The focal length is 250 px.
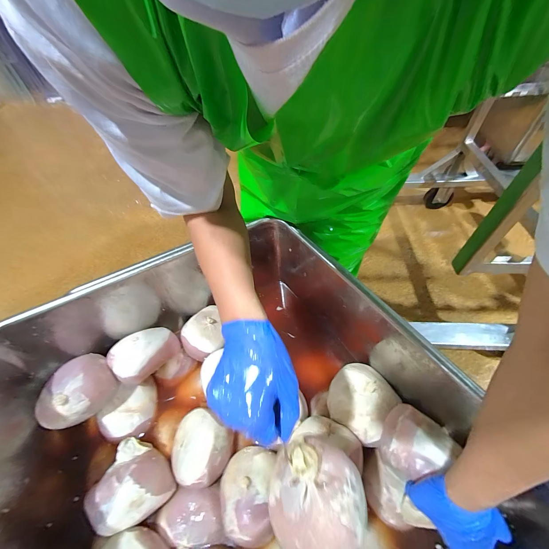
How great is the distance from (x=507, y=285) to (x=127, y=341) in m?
1.580

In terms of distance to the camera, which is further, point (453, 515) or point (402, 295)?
point (402, 295)

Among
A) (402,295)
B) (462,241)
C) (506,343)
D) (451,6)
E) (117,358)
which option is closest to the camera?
(451,6)

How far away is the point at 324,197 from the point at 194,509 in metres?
0.637

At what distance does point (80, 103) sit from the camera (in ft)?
0.628

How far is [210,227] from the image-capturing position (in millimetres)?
316

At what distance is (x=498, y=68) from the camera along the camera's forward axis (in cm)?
13.0

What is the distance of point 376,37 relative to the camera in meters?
0.141

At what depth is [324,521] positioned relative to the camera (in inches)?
10.89

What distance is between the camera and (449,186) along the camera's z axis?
1424 millimetres

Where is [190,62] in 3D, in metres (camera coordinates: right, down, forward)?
(-0.052, -0.132, 0.156)

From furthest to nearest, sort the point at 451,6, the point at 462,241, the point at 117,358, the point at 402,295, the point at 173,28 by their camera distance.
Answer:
the point at 462,241, the point at 402,295, the point at 117,358, the point at 173,28, the point at 451,6

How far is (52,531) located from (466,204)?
2.209 meters

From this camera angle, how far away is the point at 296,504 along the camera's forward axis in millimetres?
297

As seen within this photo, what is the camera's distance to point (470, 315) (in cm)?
110.0

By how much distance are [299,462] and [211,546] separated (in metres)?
0.331

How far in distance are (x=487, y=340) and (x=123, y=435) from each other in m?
1.091

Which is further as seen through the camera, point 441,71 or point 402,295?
point 402,295

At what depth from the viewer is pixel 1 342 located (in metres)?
0.490

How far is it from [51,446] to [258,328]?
720 millimetres

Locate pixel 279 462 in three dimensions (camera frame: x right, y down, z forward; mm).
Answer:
(7, 265, 352)

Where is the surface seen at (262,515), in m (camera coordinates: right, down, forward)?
(-0.020, 0.404, 0.420)
